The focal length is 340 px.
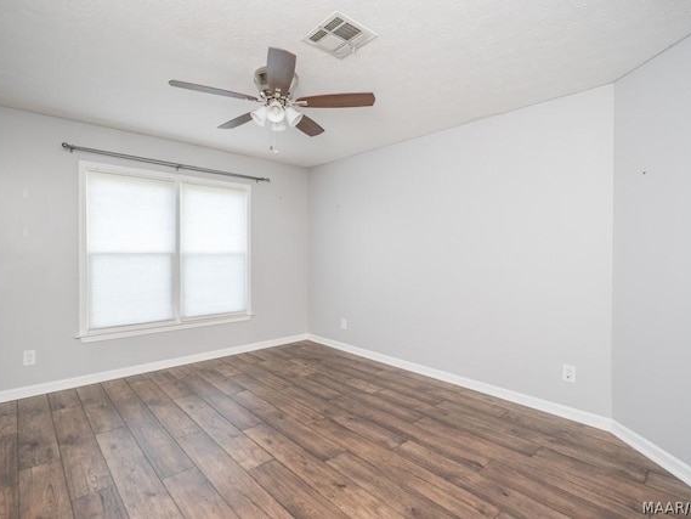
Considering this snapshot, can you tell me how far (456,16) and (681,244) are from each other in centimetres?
191

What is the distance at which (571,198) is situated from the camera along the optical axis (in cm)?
281

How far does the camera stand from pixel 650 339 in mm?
2317

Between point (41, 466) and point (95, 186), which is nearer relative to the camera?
point (41, 466)

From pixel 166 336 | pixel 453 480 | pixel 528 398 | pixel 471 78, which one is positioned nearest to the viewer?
pixel 453 480

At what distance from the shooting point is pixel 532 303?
9.88 ft

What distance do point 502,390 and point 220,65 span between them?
358 centimetres

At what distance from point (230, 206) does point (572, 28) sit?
3.81m

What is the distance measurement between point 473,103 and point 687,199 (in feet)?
5.37

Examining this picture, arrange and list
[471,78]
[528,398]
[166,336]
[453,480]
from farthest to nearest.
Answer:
[166,336], [528,398], [471,78], [453,480]

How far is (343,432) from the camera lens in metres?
2.53

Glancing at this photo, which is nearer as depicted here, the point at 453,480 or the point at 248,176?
the point at 453,480

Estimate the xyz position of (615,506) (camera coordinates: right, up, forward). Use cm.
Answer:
(141, -130, 182)

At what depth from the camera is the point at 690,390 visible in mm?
2048

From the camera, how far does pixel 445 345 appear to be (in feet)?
11.8

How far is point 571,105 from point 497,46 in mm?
1080

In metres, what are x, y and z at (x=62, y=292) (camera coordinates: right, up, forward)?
(-2.80, -0.33, 3.23)

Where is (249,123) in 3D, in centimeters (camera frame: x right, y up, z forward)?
(-97, 136, 334)

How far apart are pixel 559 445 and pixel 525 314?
104 centimetres

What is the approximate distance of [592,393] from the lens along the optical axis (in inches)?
107

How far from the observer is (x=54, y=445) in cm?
227

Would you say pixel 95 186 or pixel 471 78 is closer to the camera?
pixel 471 78

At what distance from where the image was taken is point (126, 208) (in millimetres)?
3612
